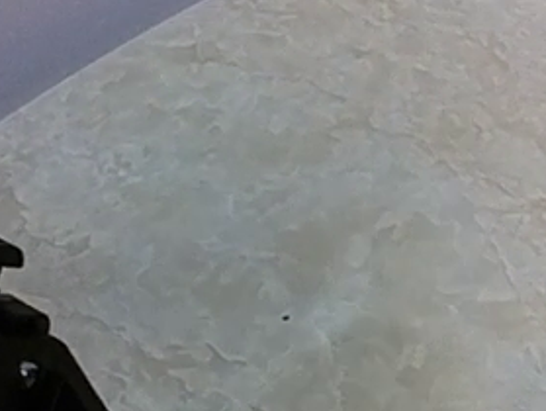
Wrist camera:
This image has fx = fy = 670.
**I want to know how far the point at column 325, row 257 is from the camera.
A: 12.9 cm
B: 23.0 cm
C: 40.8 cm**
C

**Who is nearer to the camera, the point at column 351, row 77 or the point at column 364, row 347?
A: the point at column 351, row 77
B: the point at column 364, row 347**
B

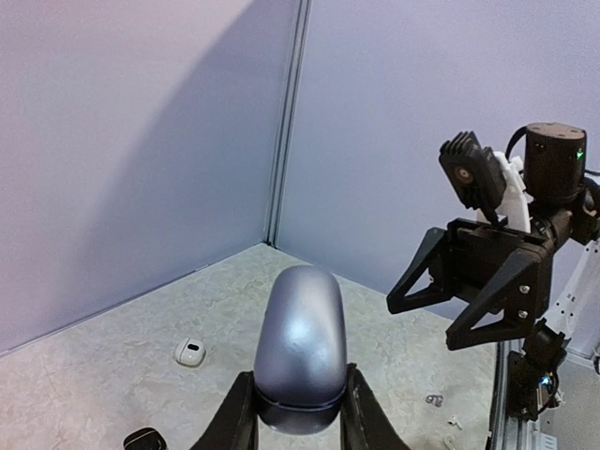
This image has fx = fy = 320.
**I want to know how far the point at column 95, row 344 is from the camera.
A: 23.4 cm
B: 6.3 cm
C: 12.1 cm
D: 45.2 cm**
D

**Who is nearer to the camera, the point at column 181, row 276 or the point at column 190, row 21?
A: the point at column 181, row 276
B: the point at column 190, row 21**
B

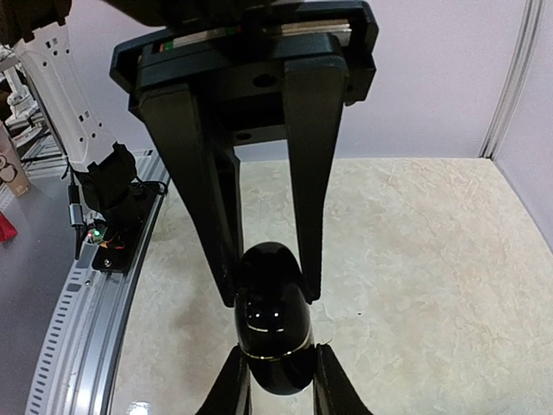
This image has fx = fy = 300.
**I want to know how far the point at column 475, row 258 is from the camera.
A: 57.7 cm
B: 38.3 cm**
B

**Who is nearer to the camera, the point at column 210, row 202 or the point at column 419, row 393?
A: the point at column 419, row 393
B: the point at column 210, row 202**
B

